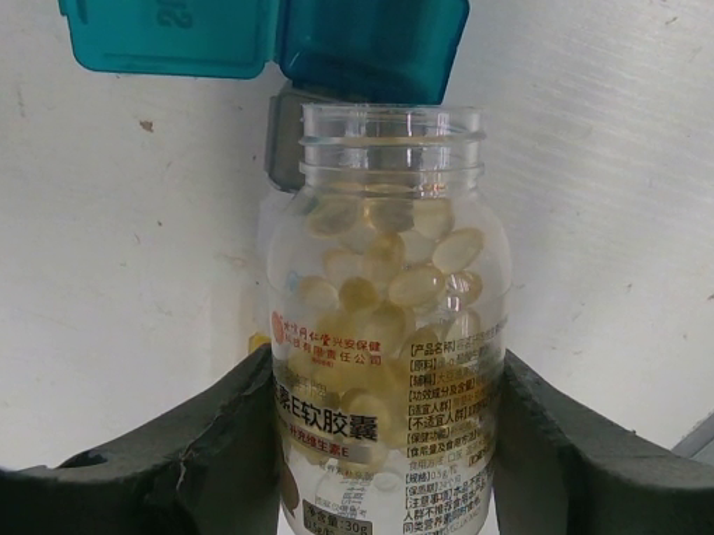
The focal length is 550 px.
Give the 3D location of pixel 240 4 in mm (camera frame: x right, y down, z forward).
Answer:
(-24, -54, 116)

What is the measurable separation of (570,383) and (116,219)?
18.0cm

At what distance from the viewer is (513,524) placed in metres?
0.106

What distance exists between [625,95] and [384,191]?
3.42 inches

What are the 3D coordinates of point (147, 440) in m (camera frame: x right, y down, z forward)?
(-0.030, 0.025, 0.081)

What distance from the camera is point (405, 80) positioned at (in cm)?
12.4

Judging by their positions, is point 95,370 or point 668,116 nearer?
point 668,116

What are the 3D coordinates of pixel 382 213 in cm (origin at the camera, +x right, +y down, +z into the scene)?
(0.5, -0.9, 9.4)

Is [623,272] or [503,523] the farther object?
[623,272]

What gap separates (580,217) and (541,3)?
0.065 meters

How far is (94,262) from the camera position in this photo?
0.203m

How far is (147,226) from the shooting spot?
0.190 metres

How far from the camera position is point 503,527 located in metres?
0.115

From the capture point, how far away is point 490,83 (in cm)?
14.4

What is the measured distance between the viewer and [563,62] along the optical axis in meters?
0.138

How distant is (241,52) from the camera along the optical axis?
0.400ft

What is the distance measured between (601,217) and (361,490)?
113 millimetres

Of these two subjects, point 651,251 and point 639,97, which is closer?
point 639,97

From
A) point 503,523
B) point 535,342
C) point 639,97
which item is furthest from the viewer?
point 535,342

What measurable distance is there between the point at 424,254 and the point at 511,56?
0.242 feet

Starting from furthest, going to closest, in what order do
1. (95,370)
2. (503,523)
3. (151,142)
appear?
(95,370), (151,142), (503,523)

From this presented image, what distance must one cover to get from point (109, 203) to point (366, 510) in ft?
0.440

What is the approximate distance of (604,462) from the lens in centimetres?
6.7
